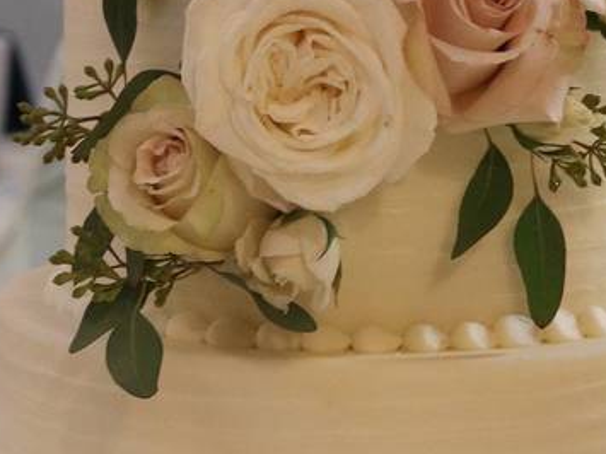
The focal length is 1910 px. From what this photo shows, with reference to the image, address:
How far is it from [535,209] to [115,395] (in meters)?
0.21

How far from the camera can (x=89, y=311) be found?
0.85m

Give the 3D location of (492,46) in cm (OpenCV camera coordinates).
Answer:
(8, -8, 79)

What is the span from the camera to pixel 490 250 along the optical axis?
0.90 m

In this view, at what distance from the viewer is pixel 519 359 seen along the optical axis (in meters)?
0.87

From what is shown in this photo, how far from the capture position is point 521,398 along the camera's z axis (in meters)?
0.87

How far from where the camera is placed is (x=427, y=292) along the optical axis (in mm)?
891

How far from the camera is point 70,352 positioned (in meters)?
0.88

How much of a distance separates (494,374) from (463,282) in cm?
5

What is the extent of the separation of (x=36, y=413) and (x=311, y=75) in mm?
258

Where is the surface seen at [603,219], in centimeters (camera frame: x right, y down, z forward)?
(15, 0, 93)

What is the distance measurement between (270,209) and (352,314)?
87mm

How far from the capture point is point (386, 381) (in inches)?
33.8

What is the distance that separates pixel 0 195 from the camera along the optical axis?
4076 millimetres

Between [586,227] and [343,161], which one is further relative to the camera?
[586,227]

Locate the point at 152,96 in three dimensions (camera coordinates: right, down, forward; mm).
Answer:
(-65, -57, 828)

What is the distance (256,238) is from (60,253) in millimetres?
89

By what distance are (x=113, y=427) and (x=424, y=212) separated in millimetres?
176

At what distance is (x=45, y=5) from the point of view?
5.37m
